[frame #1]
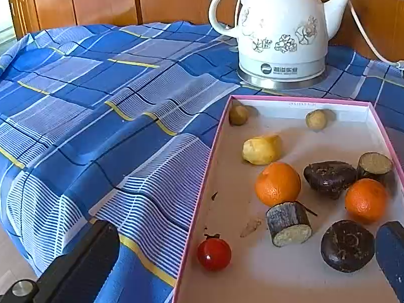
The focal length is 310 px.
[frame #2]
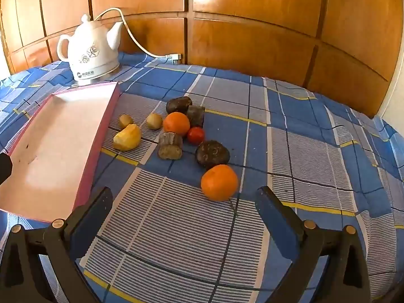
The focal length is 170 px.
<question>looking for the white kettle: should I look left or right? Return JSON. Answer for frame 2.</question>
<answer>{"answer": "left"}</answer>
